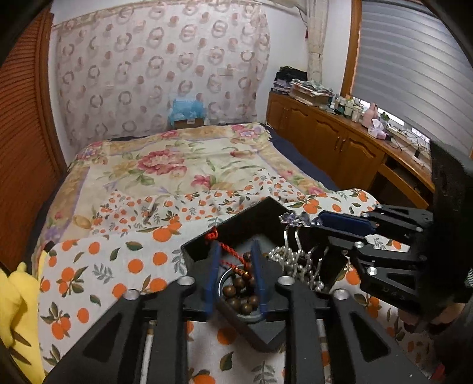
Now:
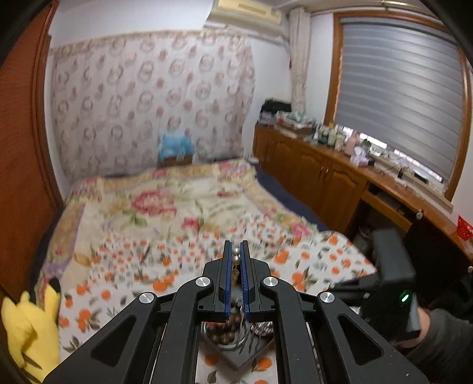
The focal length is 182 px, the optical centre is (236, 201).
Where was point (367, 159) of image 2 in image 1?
[384, 133]
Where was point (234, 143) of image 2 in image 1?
[247, 109]
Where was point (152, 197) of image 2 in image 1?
[160, 156]
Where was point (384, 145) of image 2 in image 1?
[402, 122]
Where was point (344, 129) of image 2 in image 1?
[362, 102]
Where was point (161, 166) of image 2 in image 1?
[171, 129]
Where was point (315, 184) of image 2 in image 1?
[331, 153]
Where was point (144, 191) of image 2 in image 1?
[153, 151]
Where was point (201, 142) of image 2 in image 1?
[212, 107]
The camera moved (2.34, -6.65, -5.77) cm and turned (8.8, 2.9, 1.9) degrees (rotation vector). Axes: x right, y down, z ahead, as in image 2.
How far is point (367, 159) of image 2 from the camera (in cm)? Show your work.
Same point in image 1: (384, 133)
Lens distortion: too large to triangulate
Estimated depth ≈ 116.4 cm
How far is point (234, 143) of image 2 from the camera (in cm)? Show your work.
Same point in image 1: (247, 109)
Lens distortion: too large to triangulate
Estimated depth ≈ 210.1 cm
